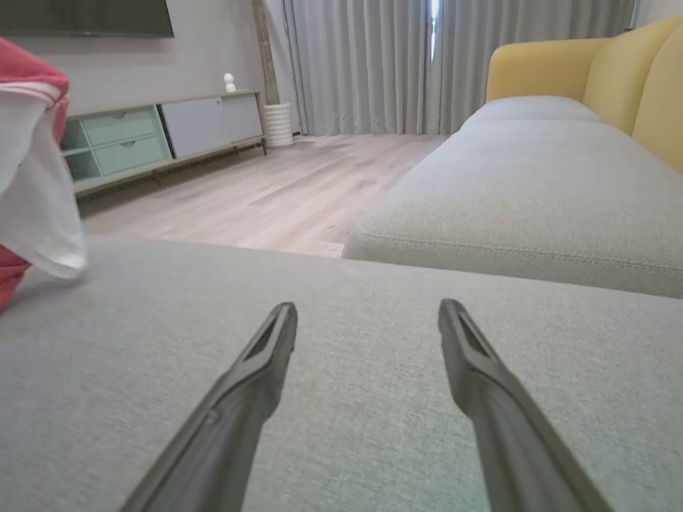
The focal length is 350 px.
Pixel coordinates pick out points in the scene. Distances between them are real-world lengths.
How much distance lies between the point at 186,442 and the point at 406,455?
0.115 m

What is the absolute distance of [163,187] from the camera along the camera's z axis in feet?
7.693

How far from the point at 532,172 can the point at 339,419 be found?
0.575m

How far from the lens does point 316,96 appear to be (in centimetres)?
378.9

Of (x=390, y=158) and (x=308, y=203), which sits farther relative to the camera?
(x=390, y=158)

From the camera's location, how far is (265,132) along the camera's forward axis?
3.082m

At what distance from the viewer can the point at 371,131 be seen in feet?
12.146

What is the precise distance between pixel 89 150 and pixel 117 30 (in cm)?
83.5

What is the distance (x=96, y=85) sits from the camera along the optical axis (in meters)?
2.175

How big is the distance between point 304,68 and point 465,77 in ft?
5.313

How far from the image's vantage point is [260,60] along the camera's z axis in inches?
131.93

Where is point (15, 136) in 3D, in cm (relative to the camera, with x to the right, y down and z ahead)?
(-26.1, -9.6, 29.2)

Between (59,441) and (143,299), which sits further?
(143,299)

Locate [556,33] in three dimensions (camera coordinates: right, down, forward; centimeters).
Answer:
(170.0, -176.8, 274.2)

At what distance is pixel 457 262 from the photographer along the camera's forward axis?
0.448 metres

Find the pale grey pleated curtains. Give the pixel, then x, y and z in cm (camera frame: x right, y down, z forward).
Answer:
(369,65), at (27.3, -181.8, 345.7)

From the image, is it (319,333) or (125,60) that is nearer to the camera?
(319,333)

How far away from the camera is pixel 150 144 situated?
84.47 inches
